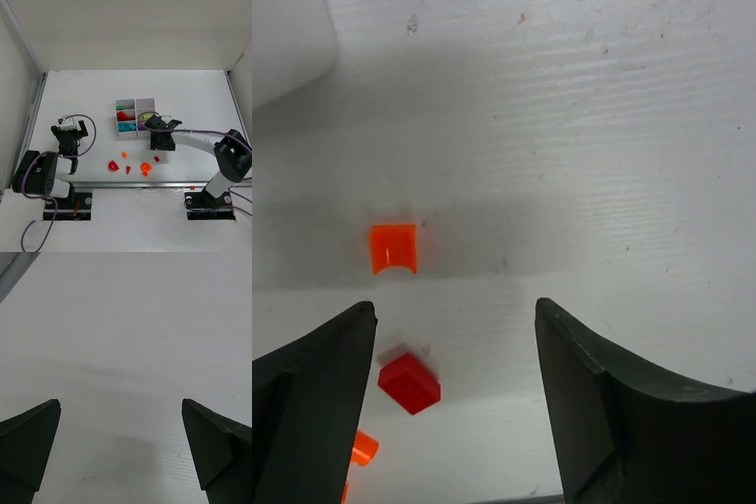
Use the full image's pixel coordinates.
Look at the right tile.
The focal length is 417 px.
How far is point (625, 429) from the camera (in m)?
0.063
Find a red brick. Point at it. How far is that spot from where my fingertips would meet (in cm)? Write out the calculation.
Where the fingertips would meet: pixel (454, 308), depth ≈ 14.9 cm
Red brick: pixel (409, 382), depth ≈ 17.4 cm
Forward = object depth - fingertip depth = 17.4 - 14.9 = 2.5 cm
Right of the fingertips ≈ -2.0 cm
Down from the fingertips ≈ 3.4 cm
Distance = √(forward² + right² + down²) = √(2.5² + (-2.0)² + 3.4²) = 4.7 cm
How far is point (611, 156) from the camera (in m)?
0.143
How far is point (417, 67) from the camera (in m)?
0.126
